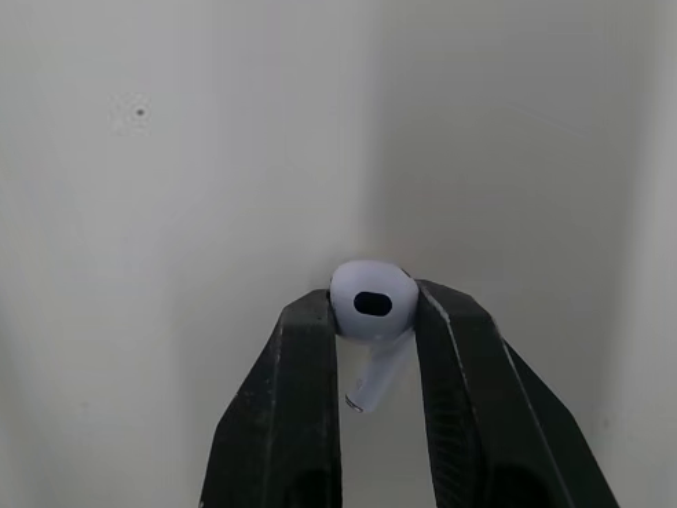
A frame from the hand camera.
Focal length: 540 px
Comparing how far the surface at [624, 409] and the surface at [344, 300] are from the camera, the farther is the surface at [624, 409].
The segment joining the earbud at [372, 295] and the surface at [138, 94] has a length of 53 mm.
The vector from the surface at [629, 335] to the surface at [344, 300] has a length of 59 mm.
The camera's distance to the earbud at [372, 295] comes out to 92 mm.
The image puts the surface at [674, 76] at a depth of 93 mm.
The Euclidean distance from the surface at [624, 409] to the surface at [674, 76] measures 66 mm.
